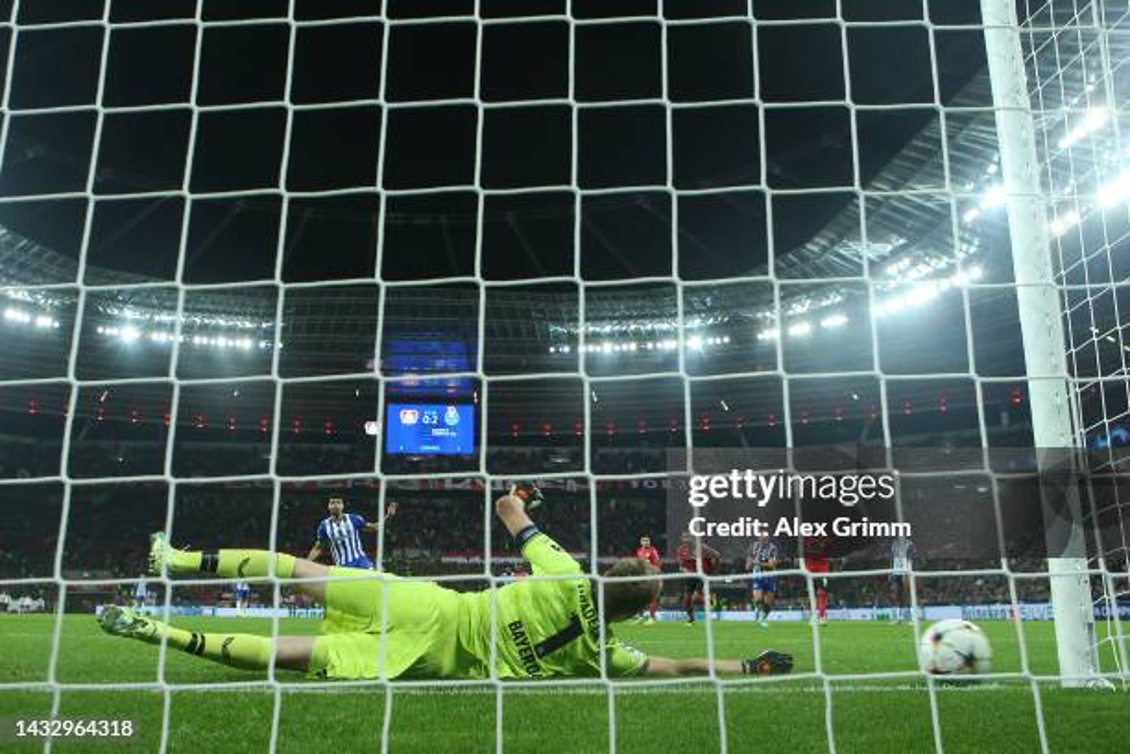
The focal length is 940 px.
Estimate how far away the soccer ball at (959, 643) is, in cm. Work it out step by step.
Edges: (918, 649), (991, 649)
Actual size ~ 35.1 cm
Size in the image = 991 - 918 = 73 px
Distance from the camera = focal length * actual size / size in the image = 940 * 35.1 / 73 = 452.0 cm
